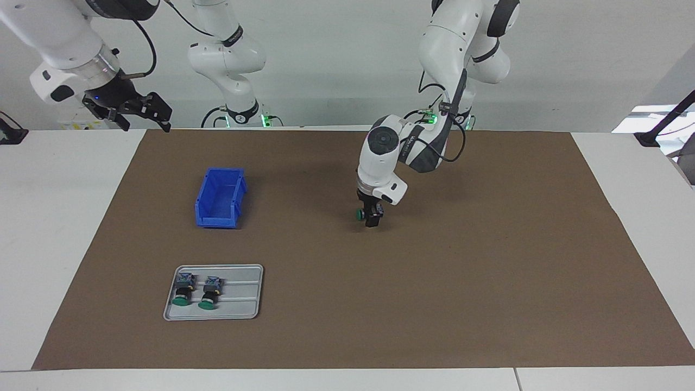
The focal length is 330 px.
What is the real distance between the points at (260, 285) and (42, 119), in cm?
190.8
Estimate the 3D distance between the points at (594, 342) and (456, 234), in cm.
41.5
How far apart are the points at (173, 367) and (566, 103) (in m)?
2.292
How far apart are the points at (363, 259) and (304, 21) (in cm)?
116.0
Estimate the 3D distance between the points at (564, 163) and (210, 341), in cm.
124.8
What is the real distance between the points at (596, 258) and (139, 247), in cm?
131.5
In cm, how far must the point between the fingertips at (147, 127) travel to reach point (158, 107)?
11.0
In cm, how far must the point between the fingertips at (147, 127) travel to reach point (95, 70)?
20.1
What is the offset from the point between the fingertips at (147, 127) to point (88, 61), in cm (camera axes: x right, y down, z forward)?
3.2, -6.2, -20.7
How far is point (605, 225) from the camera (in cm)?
103.1
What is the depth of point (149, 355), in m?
0.792
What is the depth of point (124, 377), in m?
0.765
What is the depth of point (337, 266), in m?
0.933
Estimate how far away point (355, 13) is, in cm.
150.3
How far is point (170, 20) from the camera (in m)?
1.491
